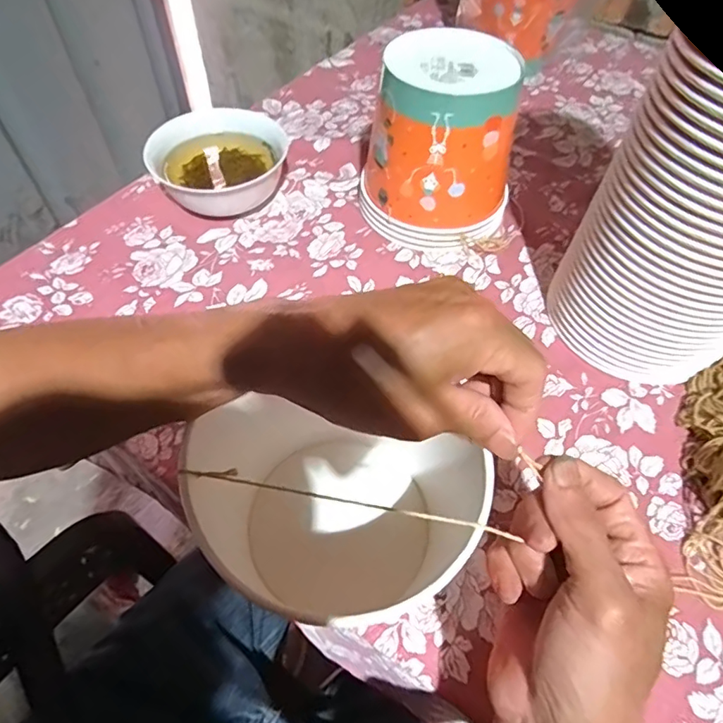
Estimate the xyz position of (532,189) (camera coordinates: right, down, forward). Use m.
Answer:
(0.205, -0.207, 0.607)

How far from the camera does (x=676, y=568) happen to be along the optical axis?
14.36 inches

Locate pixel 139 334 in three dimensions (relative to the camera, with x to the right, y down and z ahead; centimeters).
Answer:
(-10.5, -1.3, 24.0)

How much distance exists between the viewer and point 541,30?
0.708 metres

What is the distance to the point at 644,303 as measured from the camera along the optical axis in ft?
1.416

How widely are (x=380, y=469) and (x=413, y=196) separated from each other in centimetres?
27.6

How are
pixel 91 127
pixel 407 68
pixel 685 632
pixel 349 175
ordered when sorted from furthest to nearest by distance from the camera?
pixel 91 127 > pixel 349 175 > pixel 407 68 > pixel 685 632

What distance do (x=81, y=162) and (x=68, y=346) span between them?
1225 mm

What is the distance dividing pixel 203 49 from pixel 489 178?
1.077 metres

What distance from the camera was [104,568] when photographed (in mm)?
536

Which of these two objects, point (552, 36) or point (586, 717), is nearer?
point (586, 717)

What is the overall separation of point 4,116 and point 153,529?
96.0 centimetres

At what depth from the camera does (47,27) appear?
1075 millimetres

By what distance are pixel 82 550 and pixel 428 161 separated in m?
0.511

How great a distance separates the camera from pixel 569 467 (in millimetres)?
246

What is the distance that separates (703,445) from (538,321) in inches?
6.73

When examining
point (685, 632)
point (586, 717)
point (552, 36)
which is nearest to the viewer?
point (586, 717)

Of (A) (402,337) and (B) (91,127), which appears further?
(B) (91,127)

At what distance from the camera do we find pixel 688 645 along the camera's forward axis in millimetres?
338

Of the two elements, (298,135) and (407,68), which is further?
(298,135)

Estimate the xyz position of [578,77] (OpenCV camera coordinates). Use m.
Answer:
(0.331, -0.433, 0.771)

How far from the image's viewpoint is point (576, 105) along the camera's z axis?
2.375 ft

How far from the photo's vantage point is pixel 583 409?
1.446 feet
